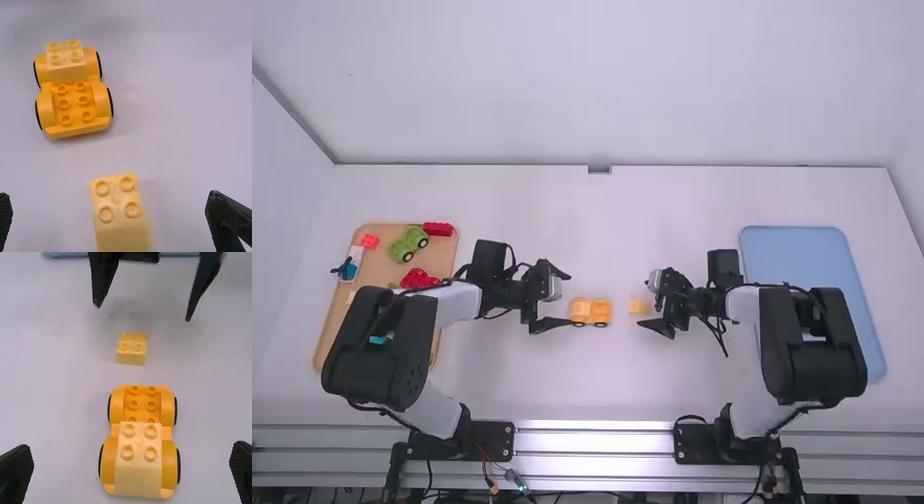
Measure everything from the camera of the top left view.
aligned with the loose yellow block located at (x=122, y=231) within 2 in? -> Yes.
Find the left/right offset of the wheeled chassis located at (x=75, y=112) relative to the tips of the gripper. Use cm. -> 2.6 cm left.
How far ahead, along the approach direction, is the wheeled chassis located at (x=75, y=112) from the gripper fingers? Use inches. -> About 3.3 in.
